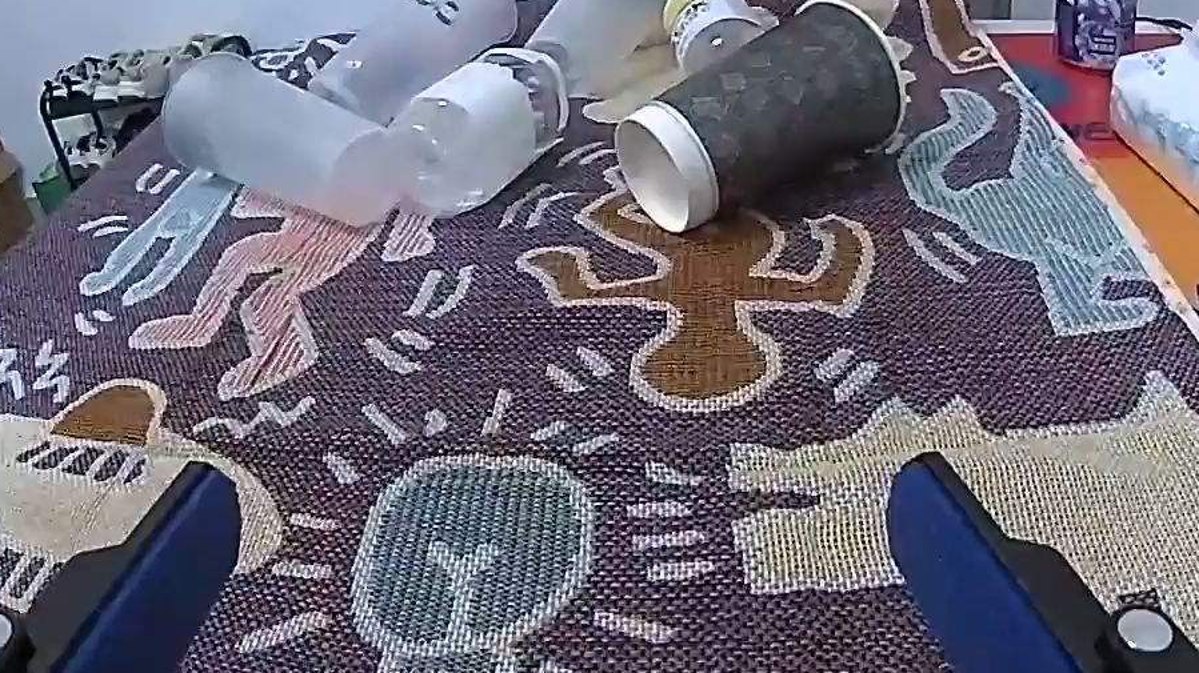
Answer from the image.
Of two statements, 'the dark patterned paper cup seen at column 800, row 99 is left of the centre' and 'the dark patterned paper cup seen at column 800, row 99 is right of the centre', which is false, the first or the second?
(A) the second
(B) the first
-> B
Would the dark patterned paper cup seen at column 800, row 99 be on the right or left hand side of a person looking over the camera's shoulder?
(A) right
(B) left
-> A
